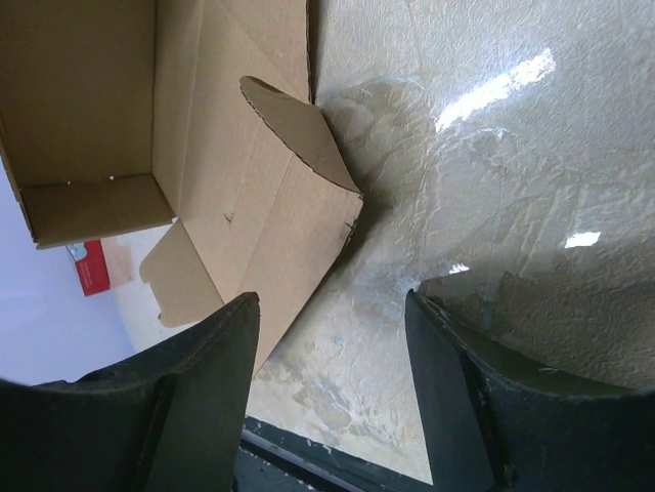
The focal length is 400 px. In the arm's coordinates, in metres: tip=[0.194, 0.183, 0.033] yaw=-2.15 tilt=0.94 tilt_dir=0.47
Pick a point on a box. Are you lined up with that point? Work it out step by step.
Box: pixel (141, 118)
Where the gripper would land if lowered straight down: (377, 279)
Gap right in the picture ≈ -0.212 m
Gap up in the picture ≈ 0.042 m
Picture right, in the arm's axes = (cos(yaw), sin(yaw)) = (cos(-2.15), sin(-2.15)) = (-0.547, -0.837)
Picture up, in the arm's axes = (-sin(yaw), cos(yaw)) = (0.837, -0.547)
Move = gap right × picture right + gap up × picture up = -0.212 × (-0.547, -0.837) + 0.042 × (0.837, -0.547) = (0.151, 0.154) m
New position = tip + move = (0.194, 0.183) + (0.151, 0.154) = (0.345, 0.337) m
Length of the move = √(0.151² + 0.154²) = 0.216 m
Lined up (within 0.02 m)? 0.216 ≥ 0.02, so no
